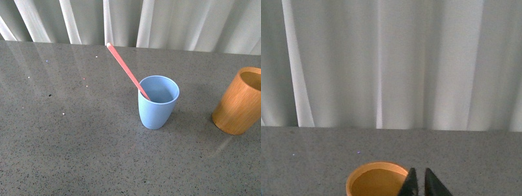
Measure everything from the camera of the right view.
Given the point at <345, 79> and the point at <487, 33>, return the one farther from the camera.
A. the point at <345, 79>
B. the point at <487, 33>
A
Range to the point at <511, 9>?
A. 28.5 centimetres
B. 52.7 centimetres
B
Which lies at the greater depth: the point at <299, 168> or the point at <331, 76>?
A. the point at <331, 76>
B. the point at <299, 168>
A
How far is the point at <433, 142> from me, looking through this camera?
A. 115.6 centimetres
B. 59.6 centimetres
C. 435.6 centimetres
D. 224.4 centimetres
B
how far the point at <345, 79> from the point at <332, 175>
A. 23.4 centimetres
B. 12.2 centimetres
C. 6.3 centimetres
A
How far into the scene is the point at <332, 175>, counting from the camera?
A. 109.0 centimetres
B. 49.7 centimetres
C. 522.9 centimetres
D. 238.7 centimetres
B
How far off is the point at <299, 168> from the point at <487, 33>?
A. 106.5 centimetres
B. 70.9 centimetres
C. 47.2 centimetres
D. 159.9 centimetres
C
